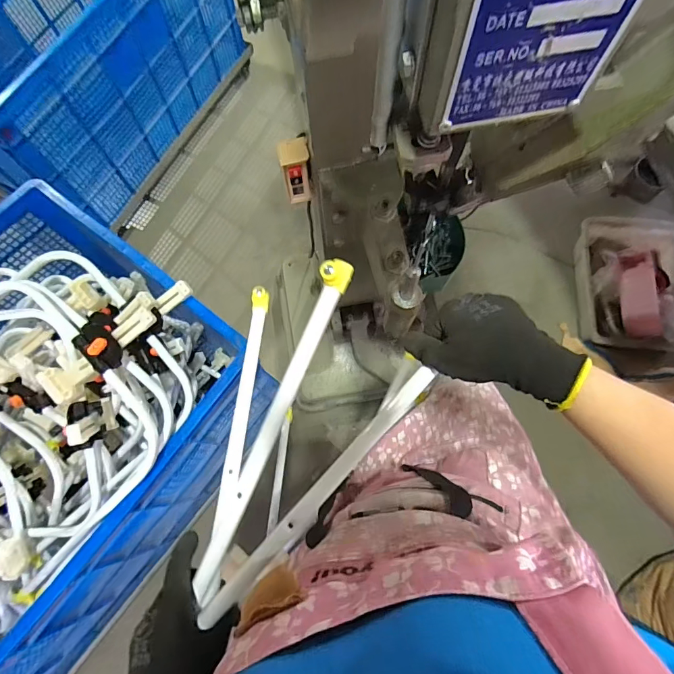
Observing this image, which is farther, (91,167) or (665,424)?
(91,167)

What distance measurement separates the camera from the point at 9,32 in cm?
153.5

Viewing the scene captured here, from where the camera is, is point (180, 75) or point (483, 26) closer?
point (483, 26)

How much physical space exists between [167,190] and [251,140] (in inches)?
15.97

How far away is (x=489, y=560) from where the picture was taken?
0.210 m

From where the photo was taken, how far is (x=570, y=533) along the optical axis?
1.482 feet

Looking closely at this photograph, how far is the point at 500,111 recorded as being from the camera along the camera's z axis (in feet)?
0.654

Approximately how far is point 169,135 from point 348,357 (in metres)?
1.129

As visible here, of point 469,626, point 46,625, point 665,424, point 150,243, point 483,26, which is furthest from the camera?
point 150,243

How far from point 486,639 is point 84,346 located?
701mm

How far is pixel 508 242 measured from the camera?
154.5 cm

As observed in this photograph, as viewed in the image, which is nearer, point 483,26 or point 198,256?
point 483,26

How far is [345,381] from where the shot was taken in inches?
53.10

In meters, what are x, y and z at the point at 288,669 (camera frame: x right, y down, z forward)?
(-0.022, 0.153, 0.193)

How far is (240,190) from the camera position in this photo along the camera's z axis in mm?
1691

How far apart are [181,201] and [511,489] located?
64.61 inches

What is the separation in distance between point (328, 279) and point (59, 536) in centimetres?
79.0

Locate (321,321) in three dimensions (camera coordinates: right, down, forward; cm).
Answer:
(-1.4, -1.4, 38.5)

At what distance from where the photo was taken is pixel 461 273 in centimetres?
175.8

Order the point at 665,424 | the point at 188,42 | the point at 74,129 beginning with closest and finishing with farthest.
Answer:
the point at 665,424, the point at 74,129, the point at 188,42

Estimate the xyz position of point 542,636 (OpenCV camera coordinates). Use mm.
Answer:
(84, 122, 170)

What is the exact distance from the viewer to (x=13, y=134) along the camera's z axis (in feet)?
3.615

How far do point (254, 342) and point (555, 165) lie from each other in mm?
379
